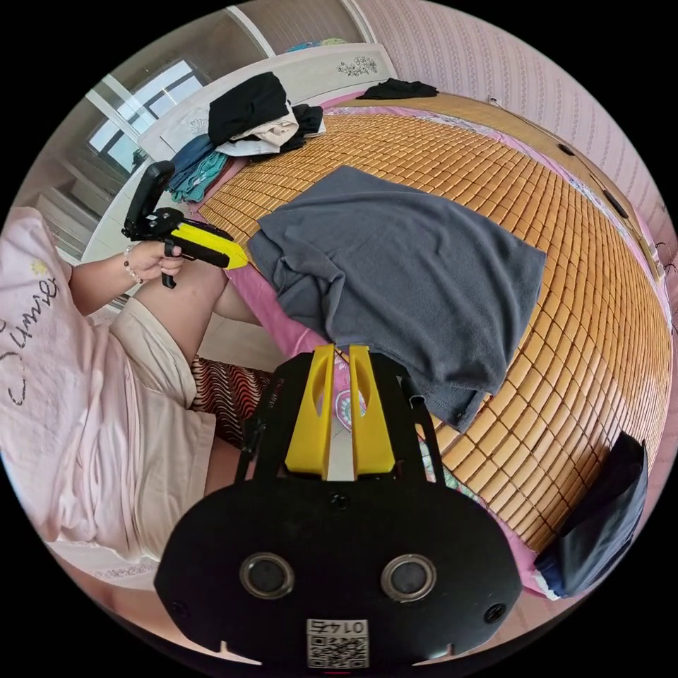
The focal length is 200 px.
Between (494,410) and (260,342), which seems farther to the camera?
(260,342)

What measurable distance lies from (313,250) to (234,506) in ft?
1.024

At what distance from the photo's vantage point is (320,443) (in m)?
0.065

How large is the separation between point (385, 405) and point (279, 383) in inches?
1.94

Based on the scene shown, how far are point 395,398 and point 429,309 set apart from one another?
170 mm

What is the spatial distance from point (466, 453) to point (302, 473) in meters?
0.204

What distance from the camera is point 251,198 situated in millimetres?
419

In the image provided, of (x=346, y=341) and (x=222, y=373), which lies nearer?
(x=346, y=341)

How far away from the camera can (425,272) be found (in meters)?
0.227

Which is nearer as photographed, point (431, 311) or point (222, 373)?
point (431, 311)

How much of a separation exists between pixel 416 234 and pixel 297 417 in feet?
0.942

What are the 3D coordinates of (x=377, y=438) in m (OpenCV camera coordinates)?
(0.013, 0.033, 0.066)

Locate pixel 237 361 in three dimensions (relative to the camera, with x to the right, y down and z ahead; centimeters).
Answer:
(-55.1, 8.1, 97.0)

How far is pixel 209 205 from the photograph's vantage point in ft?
1.699

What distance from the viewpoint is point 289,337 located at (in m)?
0.283

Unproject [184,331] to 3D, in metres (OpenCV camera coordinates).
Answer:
(-0.317, -0.031, 0.327)

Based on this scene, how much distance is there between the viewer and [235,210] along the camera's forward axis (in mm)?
423

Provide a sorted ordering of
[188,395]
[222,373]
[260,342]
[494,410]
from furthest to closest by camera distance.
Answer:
[260,342] → [222,373] → [188,395] → [494,410]

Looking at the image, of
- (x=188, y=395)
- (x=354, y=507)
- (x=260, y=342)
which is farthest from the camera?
(x=260, y=342)

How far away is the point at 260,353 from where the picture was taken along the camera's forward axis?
924 millimetres

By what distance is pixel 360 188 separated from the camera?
30.9 centimetres

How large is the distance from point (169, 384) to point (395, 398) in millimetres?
373

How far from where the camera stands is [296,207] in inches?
13.00
